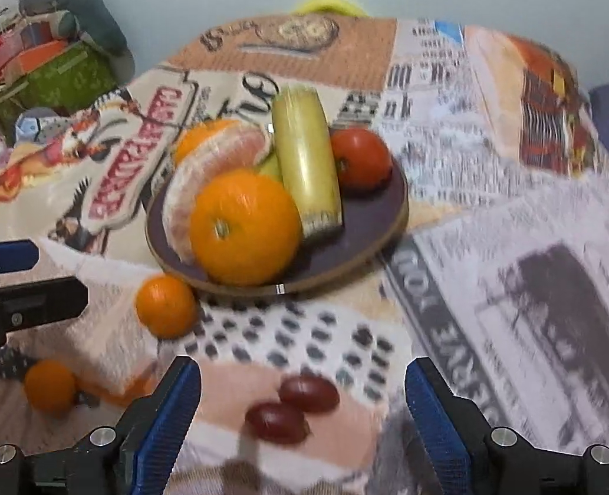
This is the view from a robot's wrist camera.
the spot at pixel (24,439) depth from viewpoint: 6 in
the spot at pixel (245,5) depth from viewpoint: 45 in
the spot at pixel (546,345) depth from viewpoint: 7 in
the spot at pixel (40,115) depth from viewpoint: 23 in
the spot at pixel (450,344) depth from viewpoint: 7 in
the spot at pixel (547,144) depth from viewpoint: 12 in
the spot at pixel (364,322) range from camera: 8 in
